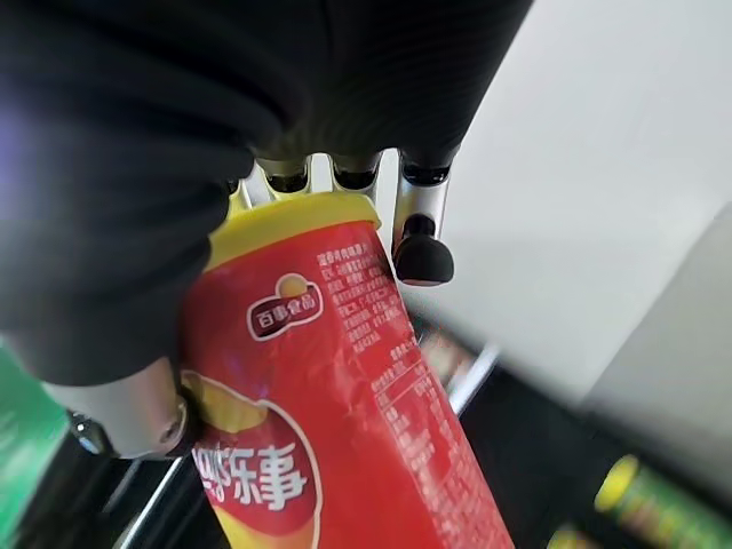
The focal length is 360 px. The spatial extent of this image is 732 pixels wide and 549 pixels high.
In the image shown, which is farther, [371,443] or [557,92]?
[557,92]

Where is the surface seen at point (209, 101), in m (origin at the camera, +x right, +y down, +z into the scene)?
(-0.019, -0.026, 0.049)

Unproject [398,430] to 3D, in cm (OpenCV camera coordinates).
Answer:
(1.2, 3.3, 8.7)

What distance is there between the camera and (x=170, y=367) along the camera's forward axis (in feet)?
0.24

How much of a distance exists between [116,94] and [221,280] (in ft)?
0.15

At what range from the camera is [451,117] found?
74 millimetres

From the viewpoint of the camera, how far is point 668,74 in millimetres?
409

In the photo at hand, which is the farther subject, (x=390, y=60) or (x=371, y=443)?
(x=371, y=443)

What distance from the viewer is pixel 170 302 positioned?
0.06m

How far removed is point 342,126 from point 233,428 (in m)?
0.07

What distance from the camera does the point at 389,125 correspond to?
0.08m

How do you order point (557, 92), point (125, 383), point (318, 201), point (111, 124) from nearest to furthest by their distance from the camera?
1. point (111, 124)
2. point (125, 383)
3. point (318, 201)
4. point (557, 92)

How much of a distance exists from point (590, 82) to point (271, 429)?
1.895 ft

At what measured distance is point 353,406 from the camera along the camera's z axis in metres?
0.08

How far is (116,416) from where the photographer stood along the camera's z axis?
69 millimetres

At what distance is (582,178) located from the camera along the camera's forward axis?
52.0 centimetres

